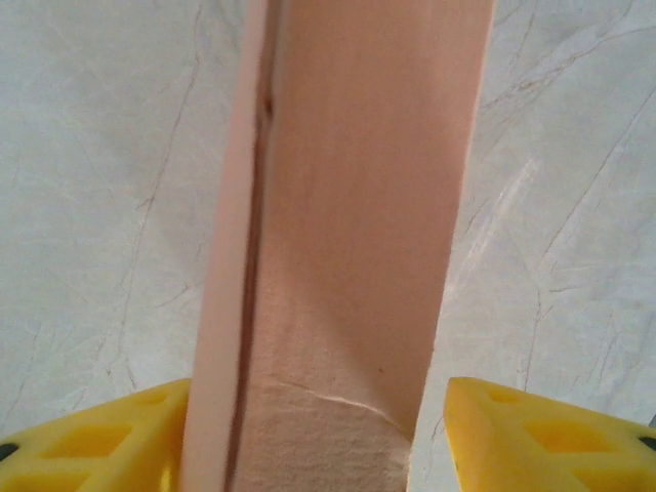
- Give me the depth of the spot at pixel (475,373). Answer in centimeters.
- about 18 centimetres
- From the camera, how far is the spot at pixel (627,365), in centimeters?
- about 19 centimetres
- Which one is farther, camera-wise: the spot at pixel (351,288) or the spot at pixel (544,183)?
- the spot at pixel (544,183)
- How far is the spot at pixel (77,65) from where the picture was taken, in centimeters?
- about 16 centimetres
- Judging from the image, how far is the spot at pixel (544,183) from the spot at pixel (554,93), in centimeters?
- about 4 centimetres
